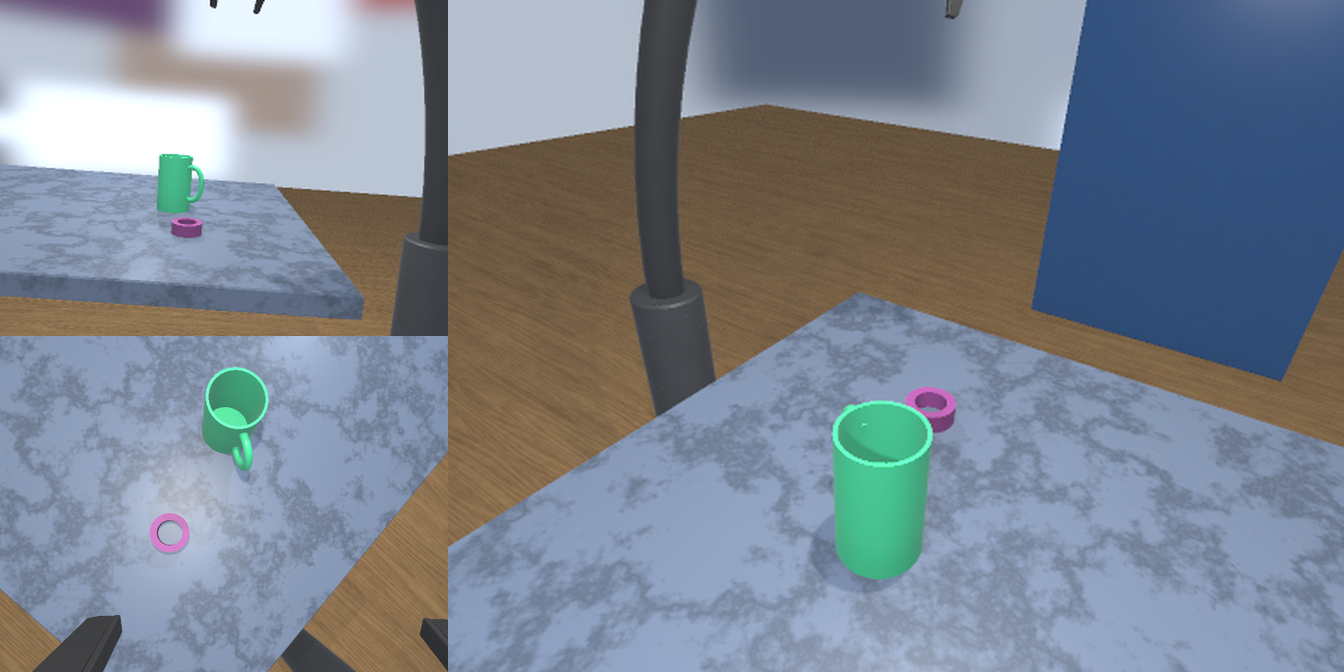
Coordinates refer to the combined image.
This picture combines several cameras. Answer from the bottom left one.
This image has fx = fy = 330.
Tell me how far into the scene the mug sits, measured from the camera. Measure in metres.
around 0.455 m
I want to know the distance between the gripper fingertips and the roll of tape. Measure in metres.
around 0.344 m
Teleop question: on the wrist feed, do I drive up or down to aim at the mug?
up
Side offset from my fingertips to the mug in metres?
left by 0.010 m
